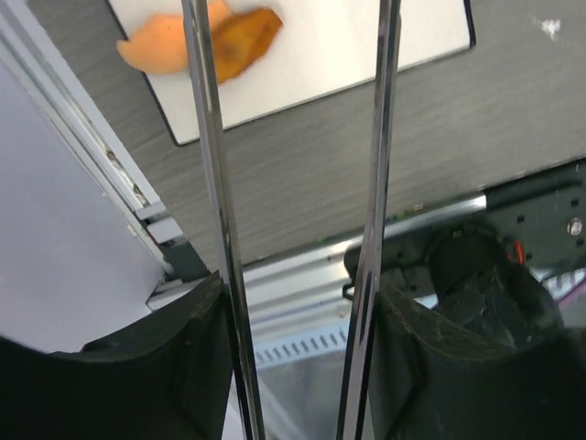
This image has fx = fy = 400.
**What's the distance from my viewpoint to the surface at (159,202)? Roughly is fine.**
38 centimetres

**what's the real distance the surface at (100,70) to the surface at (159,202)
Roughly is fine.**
12 centimetres

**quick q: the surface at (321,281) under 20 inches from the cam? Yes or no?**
yes

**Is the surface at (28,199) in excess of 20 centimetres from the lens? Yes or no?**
yes

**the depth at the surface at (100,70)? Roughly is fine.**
30 centimetres

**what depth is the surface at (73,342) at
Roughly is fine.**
34 centimetres

